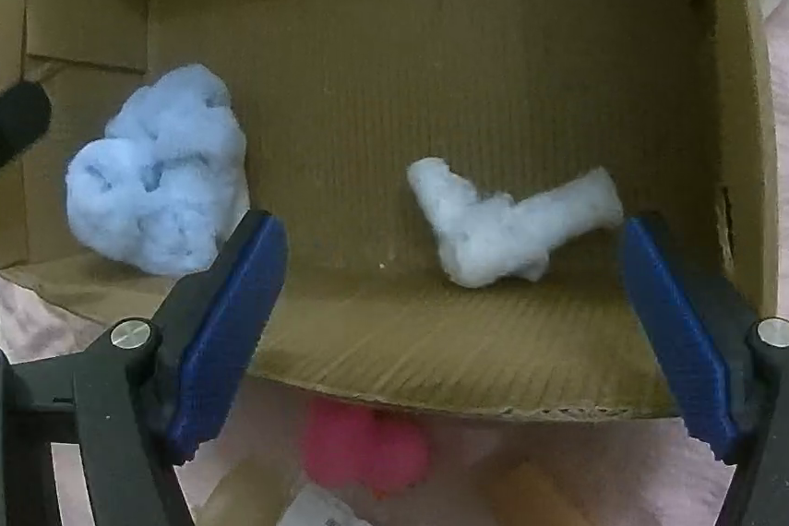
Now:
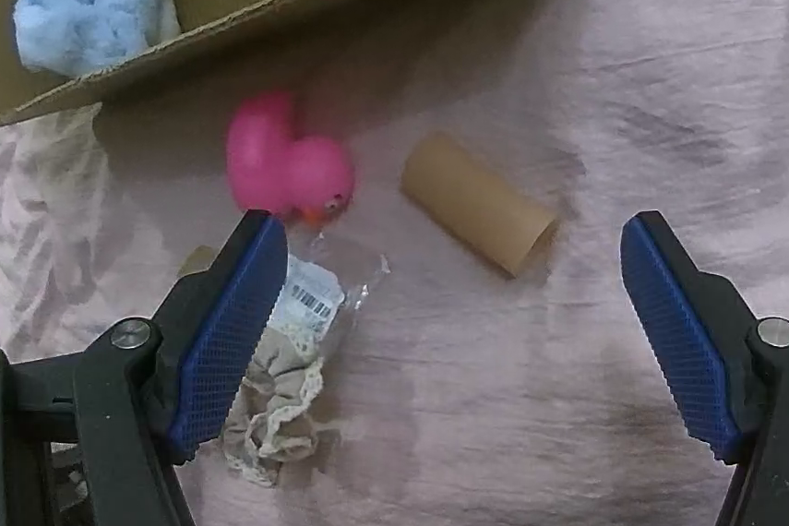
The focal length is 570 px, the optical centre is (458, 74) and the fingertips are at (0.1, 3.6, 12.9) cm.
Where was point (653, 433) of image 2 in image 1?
out of view
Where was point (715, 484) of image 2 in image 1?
out of view
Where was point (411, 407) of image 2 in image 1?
out of view
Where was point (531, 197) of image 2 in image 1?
out of view
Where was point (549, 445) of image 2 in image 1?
out of view
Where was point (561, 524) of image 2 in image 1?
out of view
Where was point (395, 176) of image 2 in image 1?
[473, 476]
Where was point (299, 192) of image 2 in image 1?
[370, 463]
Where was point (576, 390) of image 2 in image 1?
out of view
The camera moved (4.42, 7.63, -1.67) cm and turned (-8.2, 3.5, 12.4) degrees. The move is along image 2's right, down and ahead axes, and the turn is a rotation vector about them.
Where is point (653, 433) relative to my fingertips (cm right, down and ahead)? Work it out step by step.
In image 1: out of view, so can't triangulate
Depth ≈ 12.3 cm
Right of the camera ≈ 5.2 cm
Down from the camera ≈ 9.5 cm
Offset = (right, down, depth) - fingertips = (5.2, 9.5, 12.3) - (0.1, 3.6, 12.9) = (5.1, 5.9, -0.6) cm
Is that point where the fingertips would close? no
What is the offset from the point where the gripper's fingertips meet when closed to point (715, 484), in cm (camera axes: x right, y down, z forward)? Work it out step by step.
In image 1: out of view, so can't triangulate
Depth ≈ 11.1 cm
Right of the camera ≈ 6.9 cm
Down from the camera ≈ 11.0 cm
Offset = (right, down, depth) - fingertips = (6.9, 11.0, 11.1) - (0.1, 3.6, 12.9) = (6.8, 7.4, -1.8) cm
Is that point where the fingertips would close? no
